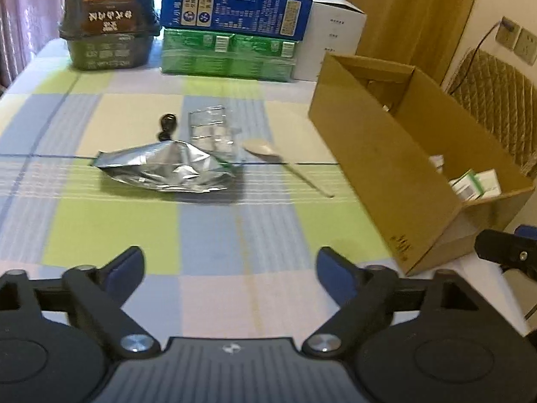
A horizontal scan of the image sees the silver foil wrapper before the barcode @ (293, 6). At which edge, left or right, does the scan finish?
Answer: Right
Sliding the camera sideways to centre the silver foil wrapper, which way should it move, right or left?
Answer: Left
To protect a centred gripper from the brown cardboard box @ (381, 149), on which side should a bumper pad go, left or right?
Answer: Right
